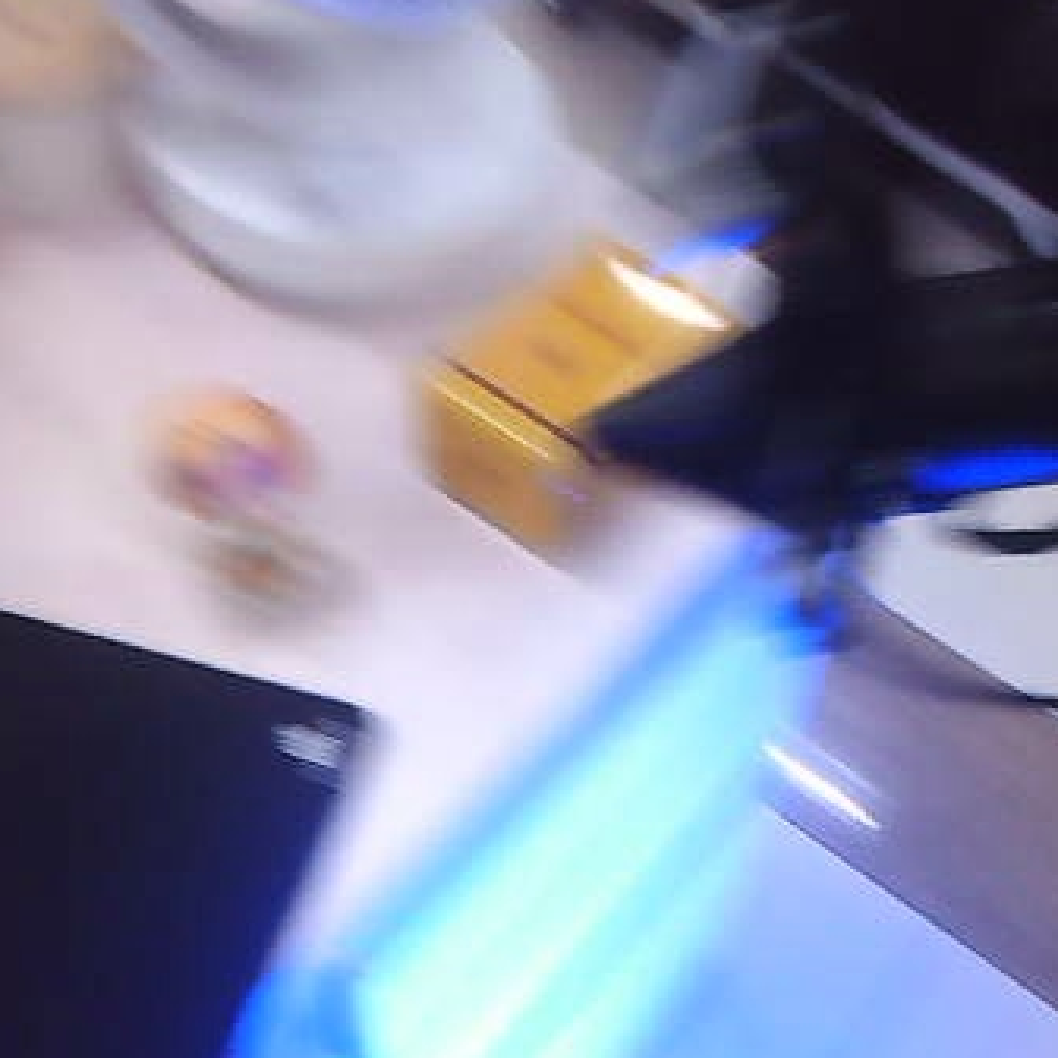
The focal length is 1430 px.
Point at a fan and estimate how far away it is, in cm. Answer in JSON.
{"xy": [341, 130], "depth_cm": 69.2}
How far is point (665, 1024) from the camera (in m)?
1.316
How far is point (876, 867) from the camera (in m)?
1.425
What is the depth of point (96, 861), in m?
0.545
